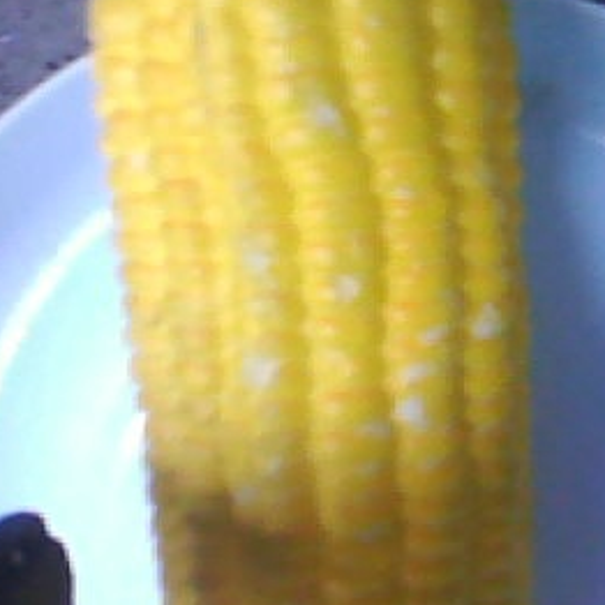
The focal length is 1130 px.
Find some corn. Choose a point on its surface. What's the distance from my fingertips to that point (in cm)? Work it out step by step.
Where the fingertips would meet: pixel (449, 587), depth ~ 11.7 cm
Corn: pixel (301, 19), depth ~ 11.8 cm
Ahead = object depth - fingertip depth = 11.8 - 11.7 = 0.1 cm
Right of the fingertips ~ -1.5 cm
Down from the fingertips ~ -5.9 cm
Total distance = sqrt(ahead**2 + right**2 + down**2) = sqrt(0.1**2 + (-1.5)**2 + (-5.9)**2) = 6.1 cm
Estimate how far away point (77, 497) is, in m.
0.19
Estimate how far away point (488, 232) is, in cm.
12.5
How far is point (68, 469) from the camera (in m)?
0.19
